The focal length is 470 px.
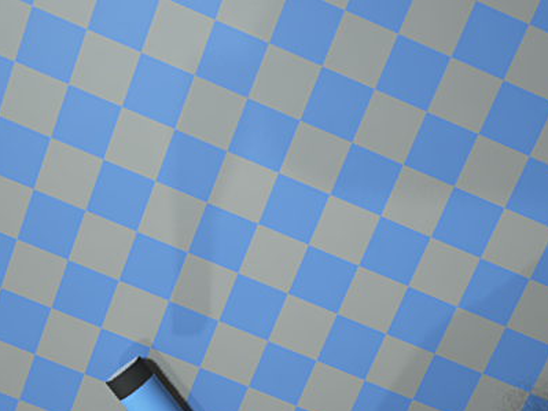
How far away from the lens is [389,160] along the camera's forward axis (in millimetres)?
165

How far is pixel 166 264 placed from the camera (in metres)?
0.176

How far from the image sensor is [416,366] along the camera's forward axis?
6.70 inches

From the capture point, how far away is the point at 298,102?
0.166 meters

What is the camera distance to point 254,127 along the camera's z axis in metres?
0.168

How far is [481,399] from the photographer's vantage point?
0.169 meters

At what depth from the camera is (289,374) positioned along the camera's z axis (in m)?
0.176

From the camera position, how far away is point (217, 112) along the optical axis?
0.555ft
